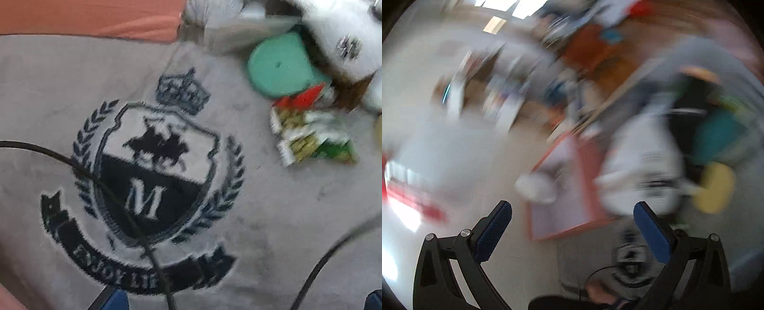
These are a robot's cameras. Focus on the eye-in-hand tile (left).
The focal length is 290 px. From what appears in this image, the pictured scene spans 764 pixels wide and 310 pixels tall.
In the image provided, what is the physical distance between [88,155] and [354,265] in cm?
21.2

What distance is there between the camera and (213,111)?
0.753ft

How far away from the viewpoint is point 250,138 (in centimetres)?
22.3

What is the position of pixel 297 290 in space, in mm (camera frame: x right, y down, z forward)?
(70, 90, 170)

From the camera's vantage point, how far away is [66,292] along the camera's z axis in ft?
0.495

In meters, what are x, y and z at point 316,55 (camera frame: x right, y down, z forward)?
(0.102, -0.089, 0.222)

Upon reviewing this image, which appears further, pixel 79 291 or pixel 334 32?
pixel 334 32

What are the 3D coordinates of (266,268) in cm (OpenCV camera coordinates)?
(4.8, 7.4, 17.5)

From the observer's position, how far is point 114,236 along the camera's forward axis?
17.3 centimetres

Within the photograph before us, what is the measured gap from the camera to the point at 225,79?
24.9 centimetres

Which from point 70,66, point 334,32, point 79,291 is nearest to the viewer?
point 79,291

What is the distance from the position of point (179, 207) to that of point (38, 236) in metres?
0.097

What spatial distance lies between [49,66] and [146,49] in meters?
0.088

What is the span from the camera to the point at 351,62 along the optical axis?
200 millimetres

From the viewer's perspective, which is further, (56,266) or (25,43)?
(25,43)

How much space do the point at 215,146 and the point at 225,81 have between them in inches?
2.69

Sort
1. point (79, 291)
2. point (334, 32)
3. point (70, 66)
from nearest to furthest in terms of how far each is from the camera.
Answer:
point (79, 291) → point (334, 32) → point (70, 66)

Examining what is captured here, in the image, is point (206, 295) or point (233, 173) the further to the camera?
point (233, 173)

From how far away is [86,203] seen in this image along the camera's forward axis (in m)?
0.181

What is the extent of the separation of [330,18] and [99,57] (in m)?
0.192

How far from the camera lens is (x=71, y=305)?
0.147m

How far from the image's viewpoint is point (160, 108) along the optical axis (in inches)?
8.84

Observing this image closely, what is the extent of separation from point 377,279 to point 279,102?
0.548 feet
